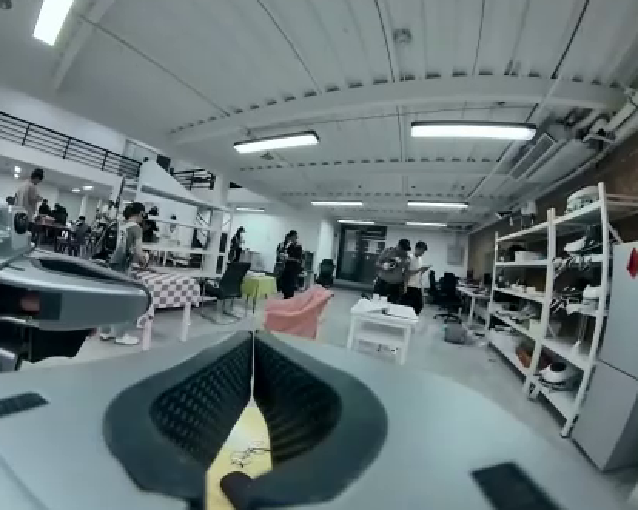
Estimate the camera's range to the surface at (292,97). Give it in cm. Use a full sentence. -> The distance from the camera to the surface at (292,97) is 219.3 centimeters.
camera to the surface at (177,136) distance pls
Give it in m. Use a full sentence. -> Along the camera's viewing axis, the surface at (177,136) is 2.862 meters out.
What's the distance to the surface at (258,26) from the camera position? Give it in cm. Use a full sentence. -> The surface at (258,26) is at a depth of 122.5 centimeters.
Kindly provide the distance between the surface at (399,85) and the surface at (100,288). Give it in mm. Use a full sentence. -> A straight line from the surface at (399,85) to the surface at (100,288) would be 2510 millimeters long.
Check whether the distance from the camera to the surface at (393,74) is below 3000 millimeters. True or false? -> True
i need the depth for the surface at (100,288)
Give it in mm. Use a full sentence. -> From where the picture was taken, the surface at (100,288) is about 108 millimeters away.
